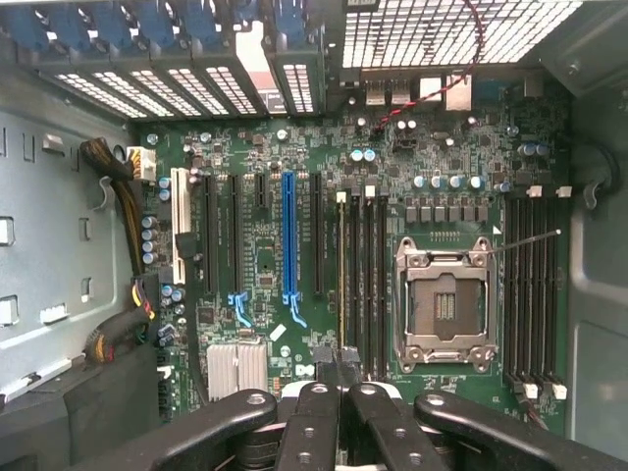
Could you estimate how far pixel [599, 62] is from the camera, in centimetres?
about 20.2 centimetres

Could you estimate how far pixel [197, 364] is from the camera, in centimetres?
about 30.1 centimetres

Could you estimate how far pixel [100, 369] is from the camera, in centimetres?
about 22.3 centimetres

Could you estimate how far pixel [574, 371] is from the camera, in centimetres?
about 28.2 centimetres

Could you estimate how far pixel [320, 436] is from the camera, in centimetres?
about 8.2 centimetres

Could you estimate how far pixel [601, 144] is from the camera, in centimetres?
about 25.3 centimetres

